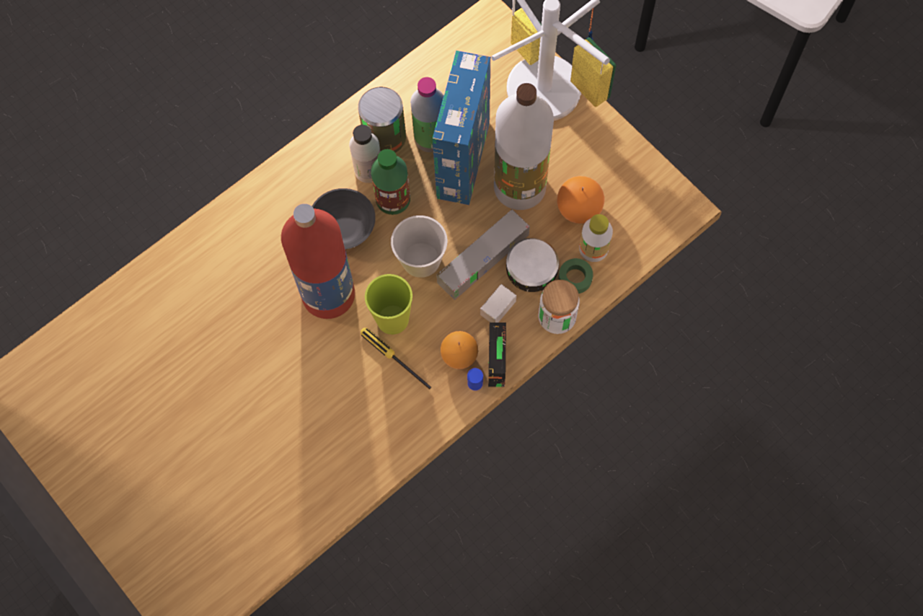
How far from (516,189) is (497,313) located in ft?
0.67

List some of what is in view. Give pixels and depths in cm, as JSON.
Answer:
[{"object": "bottle", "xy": [363, 152], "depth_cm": 205.3}]

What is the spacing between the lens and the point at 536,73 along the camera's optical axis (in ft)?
7.22

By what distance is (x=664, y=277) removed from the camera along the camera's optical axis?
3076 mm

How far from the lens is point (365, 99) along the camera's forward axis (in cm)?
207.8

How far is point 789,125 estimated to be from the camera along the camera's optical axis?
10.560ft

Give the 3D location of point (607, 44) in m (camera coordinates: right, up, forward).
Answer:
(0.381, 0.687, 3.309)

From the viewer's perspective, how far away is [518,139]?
1.90m

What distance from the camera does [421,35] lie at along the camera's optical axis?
3325 millimetres

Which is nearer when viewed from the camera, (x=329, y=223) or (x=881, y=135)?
(x=329, y=223)

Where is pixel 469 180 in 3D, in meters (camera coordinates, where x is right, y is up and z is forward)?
(0.012, 0.205, 2.044)

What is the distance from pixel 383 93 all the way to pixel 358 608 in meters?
1.25

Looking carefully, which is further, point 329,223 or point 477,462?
point 477,462

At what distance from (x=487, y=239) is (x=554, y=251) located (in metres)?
0.11

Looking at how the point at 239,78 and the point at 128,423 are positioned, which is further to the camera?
the point at 239,78

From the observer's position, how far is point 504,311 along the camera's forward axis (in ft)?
6.69

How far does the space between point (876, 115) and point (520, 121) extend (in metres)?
1.67

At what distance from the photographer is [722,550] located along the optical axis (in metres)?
2.84
